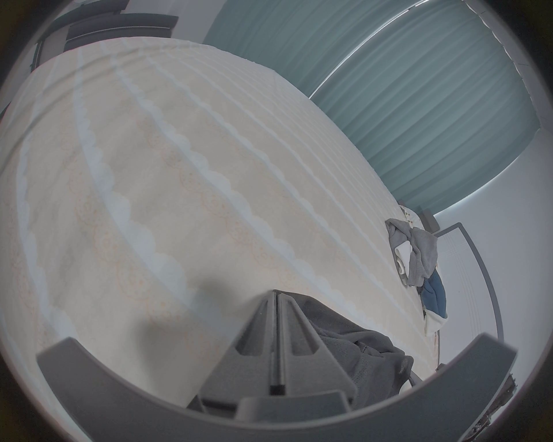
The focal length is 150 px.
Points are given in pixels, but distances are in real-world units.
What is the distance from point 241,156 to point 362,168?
656mm

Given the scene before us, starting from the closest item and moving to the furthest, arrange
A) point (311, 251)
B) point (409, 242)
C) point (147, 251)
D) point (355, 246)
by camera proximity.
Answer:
1. point (147, 251)
2. point (311, 251)
3. point (355, 246)
4. point (409, 242)

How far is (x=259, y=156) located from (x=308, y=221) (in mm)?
101

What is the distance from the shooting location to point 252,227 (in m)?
0.126

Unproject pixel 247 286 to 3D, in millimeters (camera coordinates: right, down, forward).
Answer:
(-20, 47, 101)

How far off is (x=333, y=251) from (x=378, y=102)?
4.828 ft

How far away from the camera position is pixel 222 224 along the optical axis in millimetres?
111

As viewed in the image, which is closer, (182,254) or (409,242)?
(182,254)

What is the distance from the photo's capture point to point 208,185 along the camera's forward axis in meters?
0.119

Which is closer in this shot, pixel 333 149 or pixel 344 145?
pixel 333 149

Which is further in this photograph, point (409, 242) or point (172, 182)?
point (409, 242)

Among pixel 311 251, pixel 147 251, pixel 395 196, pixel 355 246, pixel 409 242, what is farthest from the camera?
pixel 395 196

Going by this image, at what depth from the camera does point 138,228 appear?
0.074 metres

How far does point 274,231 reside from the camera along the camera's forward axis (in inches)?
5.45

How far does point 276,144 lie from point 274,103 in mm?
219

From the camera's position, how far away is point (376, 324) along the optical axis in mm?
168

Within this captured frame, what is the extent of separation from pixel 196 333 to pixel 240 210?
9.7cm

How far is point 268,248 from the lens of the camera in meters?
0.126

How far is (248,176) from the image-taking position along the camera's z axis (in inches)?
5.94

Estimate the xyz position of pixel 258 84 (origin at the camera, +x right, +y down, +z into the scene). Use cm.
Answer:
(-5.3, -42.0, 35.7)

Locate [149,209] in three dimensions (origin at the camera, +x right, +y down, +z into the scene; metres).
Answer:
(-0.085, -0.008, 0.083)

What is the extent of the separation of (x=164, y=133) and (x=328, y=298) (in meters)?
0.232

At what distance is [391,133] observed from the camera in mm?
976
